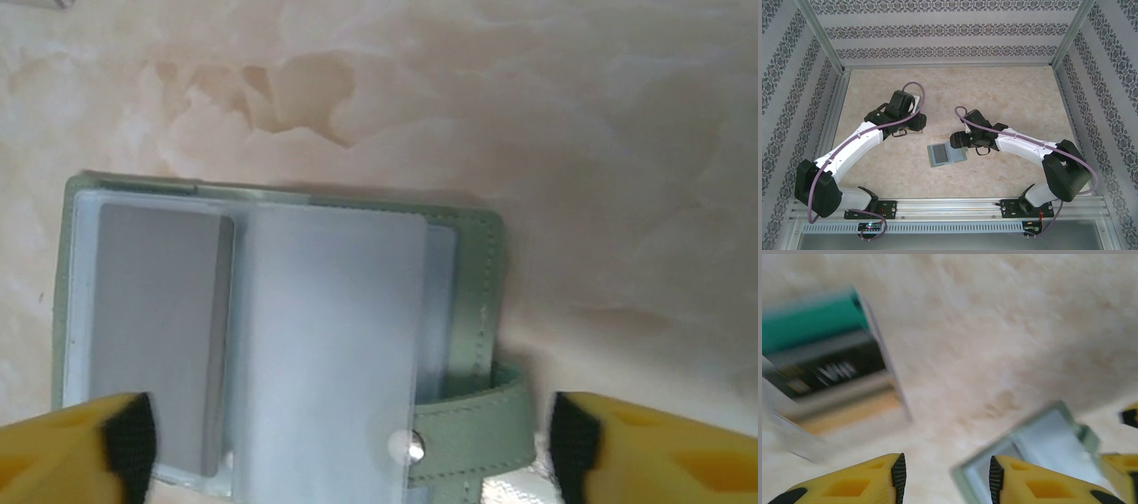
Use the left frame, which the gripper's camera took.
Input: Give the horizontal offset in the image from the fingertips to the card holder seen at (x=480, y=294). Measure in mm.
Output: 35 mm right or so.
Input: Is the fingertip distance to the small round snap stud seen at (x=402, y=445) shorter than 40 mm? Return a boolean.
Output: false
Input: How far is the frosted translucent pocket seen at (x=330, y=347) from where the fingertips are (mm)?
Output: Looks like 64 mm.
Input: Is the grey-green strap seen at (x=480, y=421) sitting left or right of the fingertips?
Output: The grey-green strap seen at (x=480, y=421)? right.
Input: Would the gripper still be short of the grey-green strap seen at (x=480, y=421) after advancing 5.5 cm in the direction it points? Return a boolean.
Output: false
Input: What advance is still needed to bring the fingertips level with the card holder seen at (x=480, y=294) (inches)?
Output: 2.1 in from the fingertips.
